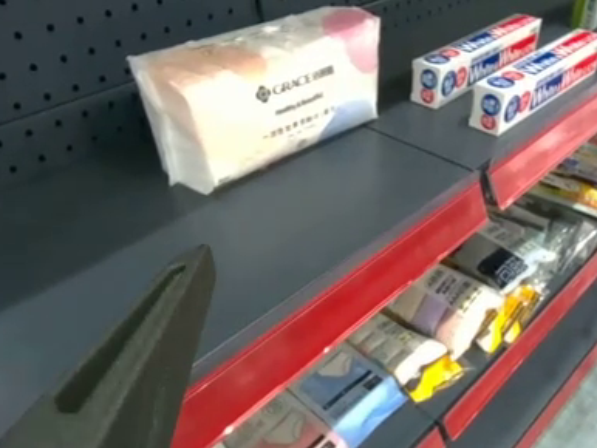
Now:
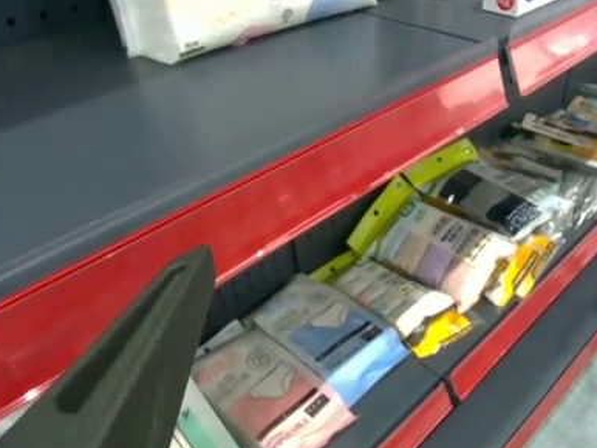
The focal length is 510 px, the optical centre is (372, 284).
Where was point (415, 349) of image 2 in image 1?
[412, 395]
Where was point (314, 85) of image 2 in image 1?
[327, 225]
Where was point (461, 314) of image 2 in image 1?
[454, 361]
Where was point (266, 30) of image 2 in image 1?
[284, 156]
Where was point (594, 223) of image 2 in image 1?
[578, 268]
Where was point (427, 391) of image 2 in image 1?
[423, 434]
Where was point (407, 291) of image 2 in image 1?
[405, 340]
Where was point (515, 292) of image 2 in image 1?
[503, 339]
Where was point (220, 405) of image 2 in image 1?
out of view
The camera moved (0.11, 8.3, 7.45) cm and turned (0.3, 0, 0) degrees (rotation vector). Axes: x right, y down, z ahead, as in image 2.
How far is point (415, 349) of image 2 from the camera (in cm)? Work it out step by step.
Match in image 1: (412, 395)
Lens distortion: small
Corrected for the turn = (412, 395) rotated by (-0.3, 0, 0) degrees = (412, 398)
Parallax in y = 398 - 349 = 49 px
Pixels from centre = 398 - 284 = 114 px
Depth = (focal length * move down - pixels from centre * move ahead) / parallax = (510 * 8.3 - 114 * 7.45) / 49 = (4233 - 849.3) / 49 = 3383.7 / 49 = 69.1 cm
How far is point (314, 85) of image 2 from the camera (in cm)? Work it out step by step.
Match in image 1: (327, 225)
Lens distortion: small
Corrected for the turn = (327, 225) rotated by (-0.3, 0, 0) degrees = (327, 228)
Parallax in y = 228 - 85 = 143 px
Pixels from centre = 228 - 284 = -56 px
Depth = (focal length * move down - pixels from centre * move ahead) / parallax = (510 * 8.3 - (-56) * 7.45) / 143 = (4233 - (-417.2)) / 143 = 4650.2 / 143 = 32.5 cm
